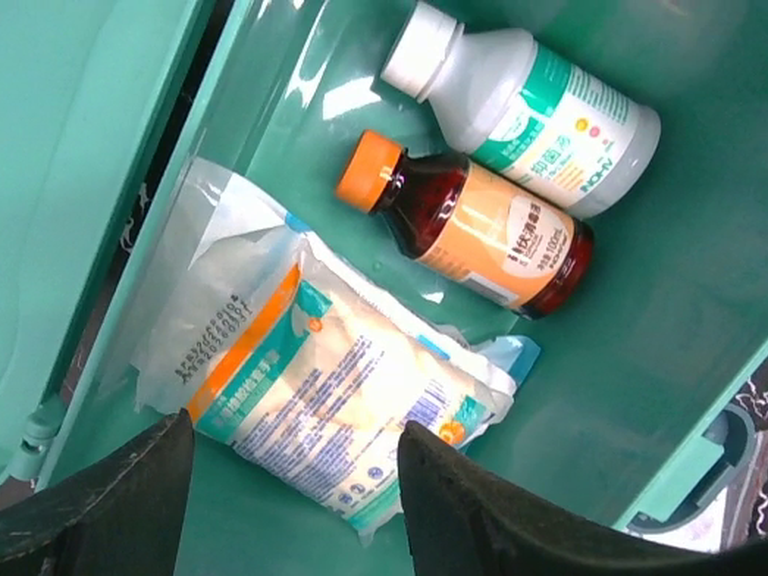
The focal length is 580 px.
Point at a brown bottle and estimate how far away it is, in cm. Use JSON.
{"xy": [467, 224], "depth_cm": 21.1}
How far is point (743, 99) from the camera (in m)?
0.168
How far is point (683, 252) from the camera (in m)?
0.185
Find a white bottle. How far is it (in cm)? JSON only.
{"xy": [513, 106], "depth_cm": 19.8}
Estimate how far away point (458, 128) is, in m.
0.210
